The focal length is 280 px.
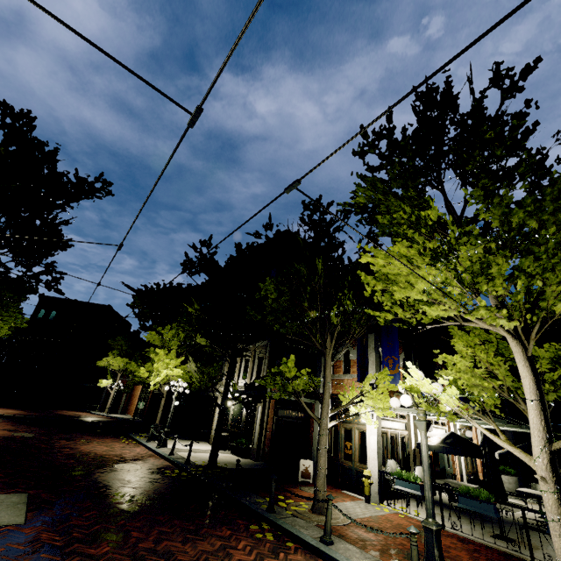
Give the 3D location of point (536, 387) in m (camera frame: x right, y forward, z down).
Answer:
(4.49, 4.93, 1.89)

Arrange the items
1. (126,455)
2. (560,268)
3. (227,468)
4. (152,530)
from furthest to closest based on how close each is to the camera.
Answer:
(126,455) > (227,468) > (152,530) > (560,268)

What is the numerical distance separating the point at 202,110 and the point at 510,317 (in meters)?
5.69

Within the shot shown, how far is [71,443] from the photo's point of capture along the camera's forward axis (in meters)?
13.8

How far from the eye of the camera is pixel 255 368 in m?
17.9

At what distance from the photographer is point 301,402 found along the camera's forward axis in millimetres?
9367

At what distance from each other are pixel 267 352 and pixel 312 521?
10.3m

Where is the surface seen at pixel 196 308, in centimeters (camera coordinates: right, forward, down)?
(-465, 1559, 154)

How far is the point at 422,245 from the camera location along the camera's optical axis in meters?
4.73

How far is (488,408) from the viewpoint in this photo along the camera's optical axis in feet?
19.4

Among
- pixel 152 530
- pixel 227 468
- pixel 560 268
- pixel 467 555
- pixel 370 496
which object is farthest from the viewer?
pixel 227 468

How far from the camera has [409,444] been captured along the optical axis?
39.4 feet

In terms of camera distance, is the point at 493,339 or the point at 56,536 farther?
the point at 493,339

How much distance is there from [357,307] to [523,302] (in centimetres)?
500

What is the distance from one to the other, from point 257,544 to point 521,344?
21.8ft

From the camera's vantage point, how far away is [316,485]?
26.9 ft

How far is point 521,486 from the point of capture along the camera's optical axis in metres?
14.6

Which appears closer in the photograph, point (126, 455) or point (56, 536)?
point (56, 536)

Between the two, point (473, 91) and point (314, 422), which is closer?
point (473, 91)

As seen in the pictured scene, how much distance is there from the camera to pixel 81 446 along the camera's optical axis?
13.5 m

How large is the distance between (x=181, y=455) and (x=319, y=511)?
8645 millimetres

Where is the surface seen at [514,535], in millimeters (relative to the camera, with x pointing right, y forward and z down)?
(6923, 8281, 7518)

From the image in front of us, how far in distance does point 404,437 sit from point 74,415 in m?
31.4
